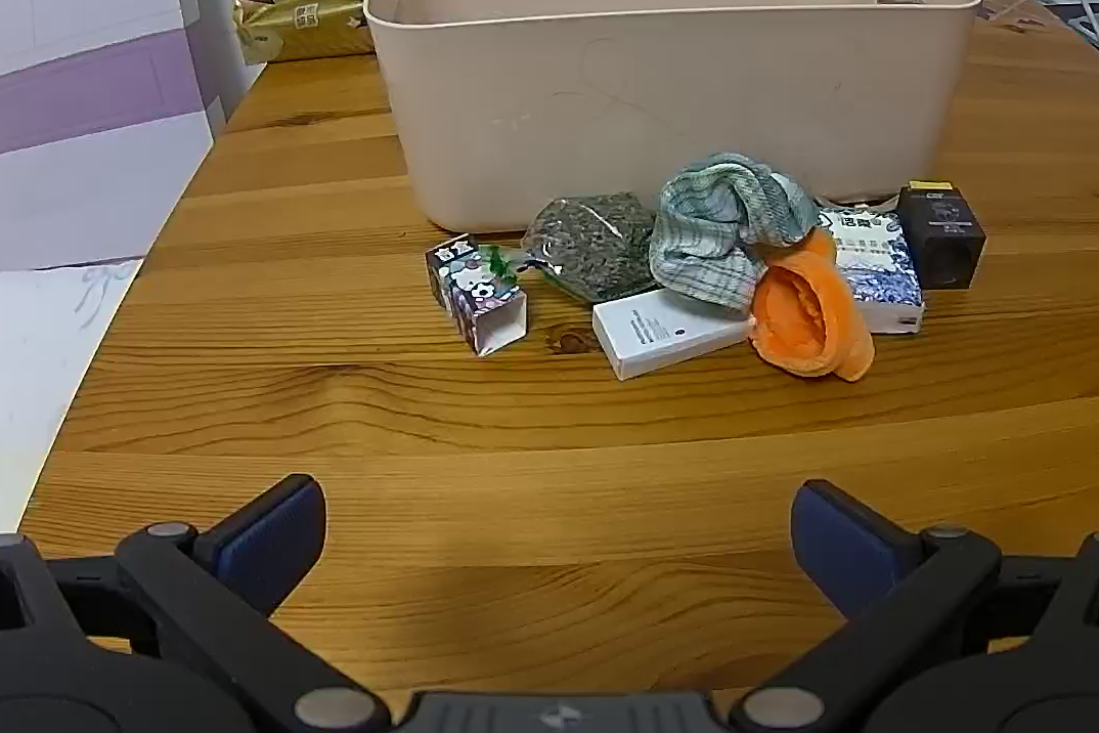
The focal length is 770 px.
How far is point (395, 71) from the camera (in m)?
0.323
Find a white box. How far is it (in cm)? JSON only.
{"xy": [668, 337], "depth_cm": 31.1}
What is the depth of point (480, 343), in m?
0.329
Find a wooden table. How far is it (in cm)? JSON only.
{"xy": [458, 455], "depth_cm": 29.0}
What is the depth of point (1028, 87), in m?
0.502
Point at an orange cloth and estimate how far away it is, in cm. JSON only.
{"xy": [811, 316], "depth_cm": 30.9}
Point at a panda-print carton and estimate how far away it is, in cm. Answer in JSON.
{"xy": [476, 296], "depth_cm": 32.3}
